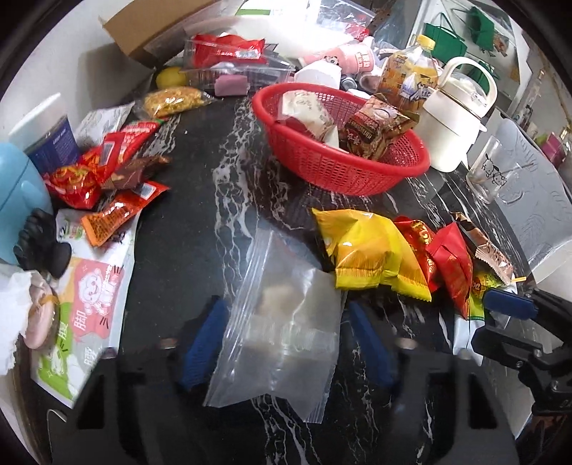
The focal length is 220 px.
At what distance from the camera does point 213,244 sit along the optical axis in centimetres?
14.4

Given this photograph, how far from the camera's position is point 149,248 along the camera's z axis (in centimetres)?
13.3

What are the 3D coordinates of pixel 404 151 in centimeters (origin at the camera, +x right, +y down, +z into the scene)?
(13.0, -9.9, 20.0)

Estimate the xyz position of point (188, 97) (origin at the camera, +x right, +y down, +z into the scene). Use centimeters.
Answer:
(-13.5, -20.2, 23.8)

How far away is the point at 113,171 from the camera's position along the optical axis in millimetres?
141

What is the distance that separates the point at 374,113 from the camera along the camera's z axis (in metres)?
0.18

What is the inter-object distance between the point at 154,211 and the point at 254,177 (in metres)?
0.09

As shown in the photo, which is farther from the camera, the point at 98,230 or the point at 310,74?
the point at 310,74

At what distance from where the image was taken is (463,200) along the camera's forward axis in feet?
0.82

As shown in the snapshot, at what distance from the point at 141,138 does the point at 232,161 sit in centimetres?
12.2

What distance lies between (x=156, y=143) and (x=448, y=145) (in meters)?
0.38

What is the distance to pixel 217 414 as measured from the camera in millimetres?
87

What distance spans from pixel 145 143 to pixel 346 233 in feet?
0.78

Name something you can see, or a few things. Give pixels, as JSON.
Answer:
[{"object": "clear zip bag", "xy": [282, 321]}]

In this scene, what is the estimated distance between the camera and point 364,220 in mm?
126

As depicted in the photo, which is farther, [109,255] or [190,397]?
[109,255]

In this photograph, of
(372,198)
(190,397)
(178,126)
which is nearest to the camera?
(190,397)

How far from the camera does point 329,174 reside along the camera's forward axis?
155 mm
